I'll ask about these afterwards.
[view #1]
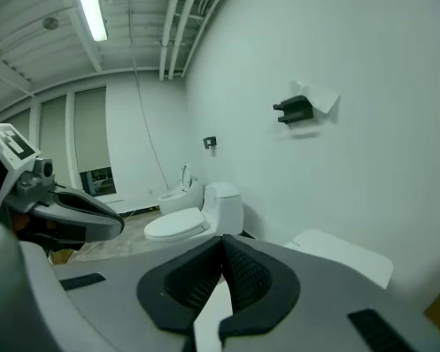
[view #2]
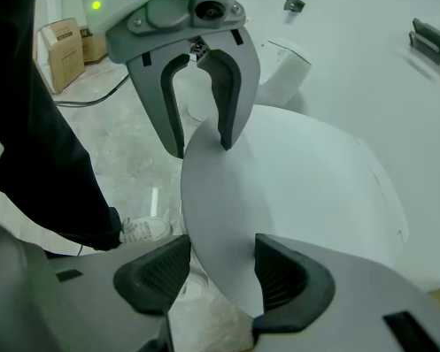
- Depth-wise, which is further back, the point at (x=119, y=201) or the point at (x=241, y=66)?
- the point at (x=119, y=201)
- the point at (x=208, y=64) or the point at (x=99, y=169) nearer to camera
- the point at (x=208, y=64)
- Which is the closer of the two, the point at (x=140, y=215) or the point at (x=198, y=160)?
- the point at (x=198, y=160)
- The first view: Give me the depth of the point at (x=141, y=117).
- 6.6 ft
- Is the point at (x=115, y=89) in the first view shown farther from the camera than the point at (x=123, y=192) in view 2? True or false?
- true
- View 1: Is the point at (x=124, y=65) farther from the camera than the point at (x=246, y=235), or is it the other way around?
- the point at (x=124, y=65)
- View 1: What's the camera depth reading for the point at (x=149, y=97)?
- 6.6 ft
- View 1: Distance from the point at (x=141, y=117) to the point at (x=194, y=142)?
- 3.4 ft
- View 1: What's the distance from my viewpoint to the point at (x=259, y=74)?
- 2.3 ft
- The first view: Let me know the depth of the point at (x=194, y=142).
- 7.2 ft
